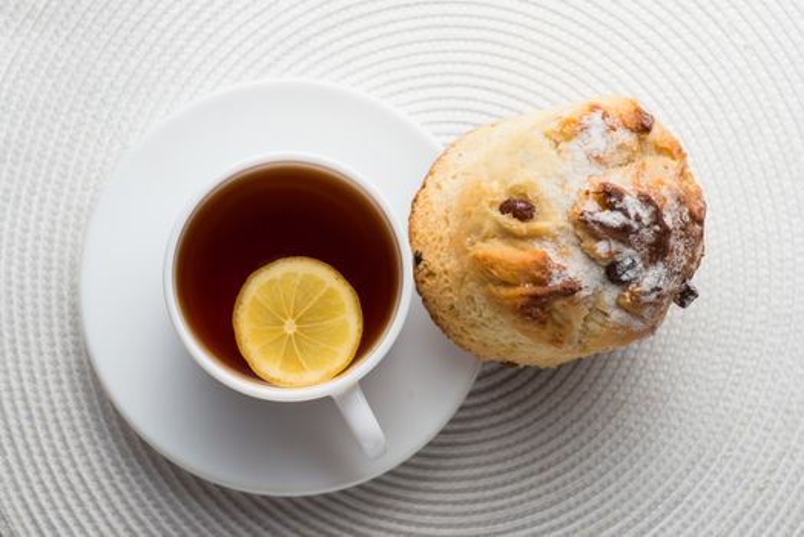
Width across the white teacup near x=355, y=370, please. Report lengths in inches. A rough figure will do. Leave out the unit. 3
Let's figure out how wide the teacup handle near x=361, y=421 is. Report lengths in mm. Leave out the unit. 10
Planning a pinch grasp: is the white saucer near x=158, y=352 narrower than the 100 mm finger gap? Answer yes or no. no
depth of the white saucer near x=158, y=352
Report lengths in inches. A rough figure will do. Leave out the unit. 22
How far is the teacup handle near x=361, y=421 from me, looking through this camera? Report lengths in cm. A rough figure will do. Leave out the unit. 54
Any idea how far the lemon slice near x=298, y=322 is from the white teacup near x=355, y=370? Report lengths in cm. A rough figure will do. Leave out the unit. 3
